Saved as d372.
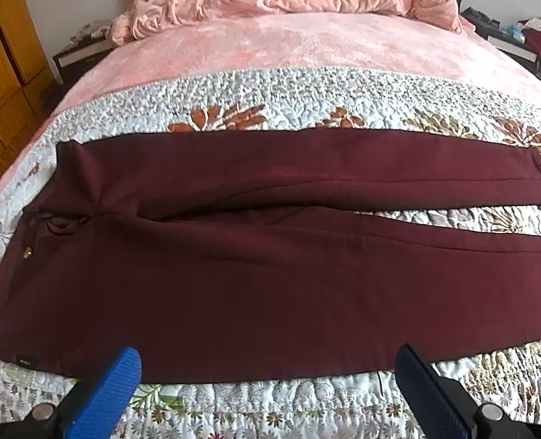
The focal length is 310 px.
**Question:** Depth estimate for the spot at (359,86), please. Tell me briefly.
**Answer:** The depth of the spot at (359,86) is 564 mm.

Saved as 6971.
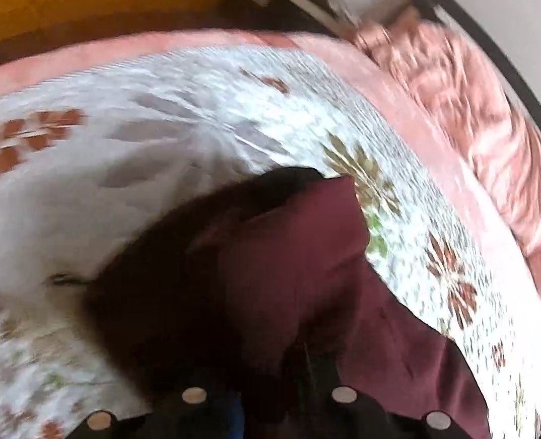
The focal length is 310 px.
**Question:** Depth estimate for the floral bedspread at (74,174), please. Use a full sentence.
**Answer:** The floral bedspread at (74,174) has a depth from the camera of 191 mm.

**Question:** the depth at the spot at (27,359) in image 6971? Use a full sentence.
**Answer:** The camera is separated from the spot at (27,359) in image 6971 by 119 mm.

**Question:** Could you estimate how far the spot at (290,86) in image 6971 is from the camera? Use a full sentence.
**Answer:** From the look of it, the spot at (290,86) in image 6971 is 463 mm from the camera.

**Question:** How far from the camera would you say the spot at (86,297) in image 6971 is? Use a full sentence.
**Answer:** The camera is separated from the spot at (86,297) in image 6971 by 154 mm.

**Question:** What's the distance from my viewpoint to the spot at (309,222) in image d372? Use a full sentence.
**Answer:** The distance from the camera to the spot at (309,222) in image d372 comes out to 332 mm.

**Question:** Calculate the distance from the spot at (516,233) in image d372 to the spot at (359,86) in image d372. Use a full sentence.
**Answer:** Measured in 3D, the distance from the spot at (516,233) in image d372 to the spot at (359,86) in image d372 is 402 mm.

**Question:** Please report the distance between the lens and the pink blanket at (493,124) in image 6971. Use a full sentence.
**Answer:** The camera sees the pink blanket at (493,124) in image 6971 at a depth of 989 mm.

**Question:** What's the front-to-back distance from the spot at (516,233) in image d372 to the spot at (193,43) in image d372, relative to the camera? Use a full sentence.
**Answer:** From the camera, the spot at (193,43) in image d372 is more distant than the spot at (516,233) in image d372 by 546 mm.

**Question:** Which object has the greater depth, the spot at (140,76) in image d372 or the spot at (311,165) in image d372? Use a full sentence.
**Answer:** Of the two, the spot at (140,76) in image d372 and the spot at (311,165) in image d372, the farther is the spot at (140,76) in image d372.

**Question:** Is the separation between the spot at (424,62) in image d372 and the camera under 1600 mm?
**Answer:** Yes

